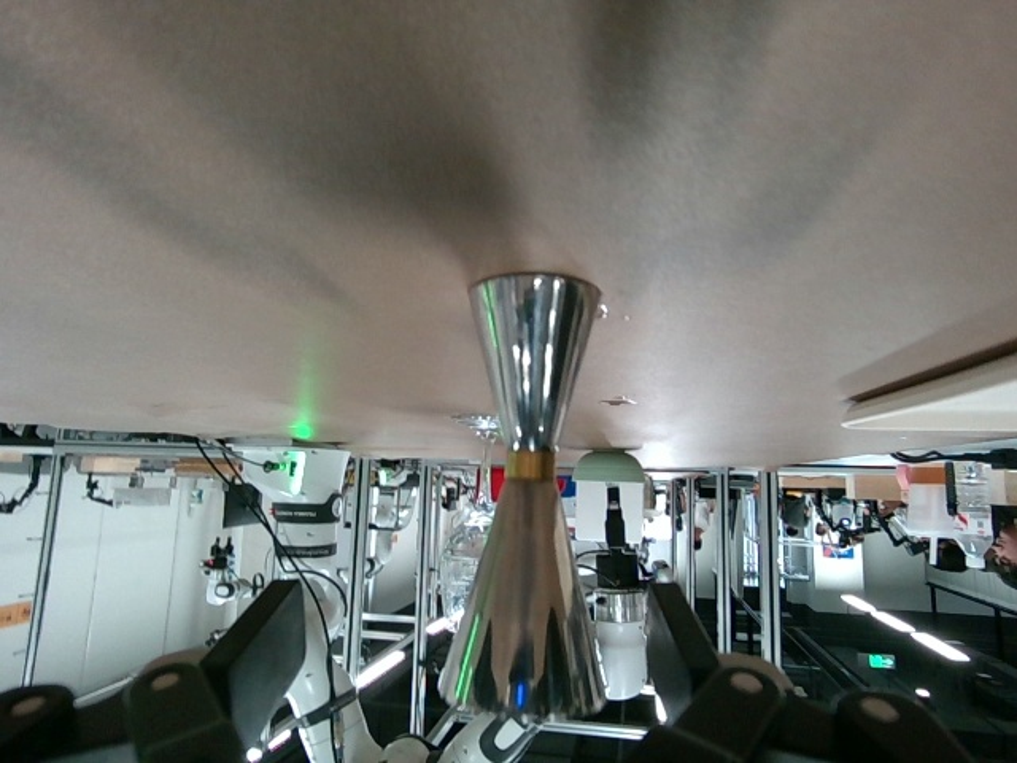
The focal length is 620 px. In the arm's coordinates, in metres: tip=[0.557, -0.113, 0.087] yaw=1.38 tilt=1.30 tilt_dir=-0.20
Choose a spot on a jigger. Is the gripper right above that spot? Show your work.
Jigger: pixel (529, 495)
Spot straight below the gripper: (474, 621)
Gap right in the image ≈ 0.015 m
Gap up in the image ≈ -0.005 m, ignoring height (the point only appears above the landing spot because of the viewpoint)
Image right, in the arm's axes = (cos(yaw), sin(yaw)) = (cos(1.38), sin(1.38)) = (0.190, 0.982)
Image up, in the arm's axes = (-sin(yaw), cos(yaw)) = (-0.982, 0.190)
Move = gap right * image right + gap up * image up = 0.015 * (0.190, 0.982) + (-0.005) * (-0.982, 0.190) = (0.008, 0.014) m
Goal = tip + move = (0.557, -0.113) + (0.008, 0.014) = (0.565, -0.099) m
Distance to move = sqrt(0.008^2 + 0.014^2) = 0.016 m
Lined up (within 0.02 m)? 0.016 < 0.02, so yes
